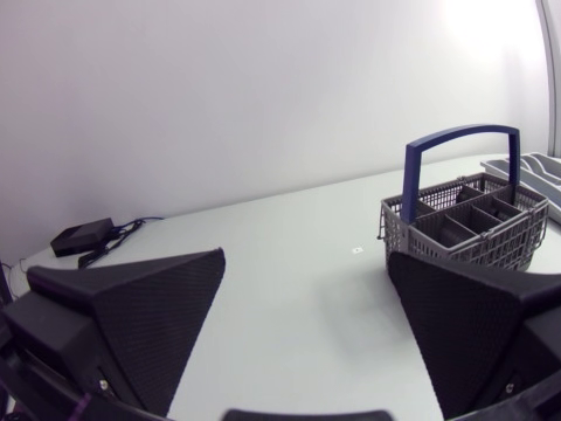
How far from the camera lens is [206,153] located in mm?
751

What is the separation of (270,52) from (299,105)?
182 mm

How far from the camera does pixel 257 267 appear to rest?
475 millimetres

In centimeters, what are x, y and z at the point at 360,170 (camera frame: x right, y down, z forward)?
(25.4, -12.8, 81.0)

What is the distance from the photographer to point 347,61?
0.676 metres

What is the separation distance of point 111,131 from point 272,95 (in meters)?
0.527

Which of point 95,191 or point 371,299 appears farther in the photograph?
point 95,191

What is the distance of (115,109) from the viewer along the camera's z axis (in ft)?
2.193

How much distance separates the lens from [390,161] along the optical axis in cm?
80.8

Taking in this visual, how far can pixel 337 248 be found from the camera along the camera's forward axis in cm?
47.7

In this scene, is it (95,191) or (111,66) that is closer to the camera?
(111,66)

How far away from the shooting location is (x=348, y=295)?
0.360m

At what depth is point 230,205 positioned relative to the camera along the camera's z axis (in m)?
0.793

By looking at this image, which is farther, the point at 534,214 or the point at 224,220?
the point at 224,220

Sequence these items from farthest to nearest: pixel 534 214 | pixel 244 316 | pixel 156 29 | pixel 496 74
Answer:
1. pixel 496 74
2. pixel 156 29
3. pixel 244 316
4. pixel 534 214

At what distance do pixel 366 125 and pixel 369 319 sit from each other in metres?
0.623

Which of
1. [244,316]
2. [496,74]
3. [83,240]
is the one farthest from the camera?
[496,74]

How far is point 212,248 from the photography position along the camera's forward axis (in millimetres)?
570

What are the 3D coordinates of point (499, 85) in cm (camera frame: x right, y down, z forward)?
(88.9, -49.9, 71.5)

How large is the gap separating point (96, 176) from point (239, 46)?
0.624 metres

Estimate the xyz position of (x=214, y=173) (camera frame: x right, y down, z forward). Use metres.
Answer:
(-0.200, -0.108, 0.776)

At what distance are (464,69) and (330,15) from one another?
21.21 inches

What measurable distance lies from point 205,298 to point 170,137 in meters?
0.744
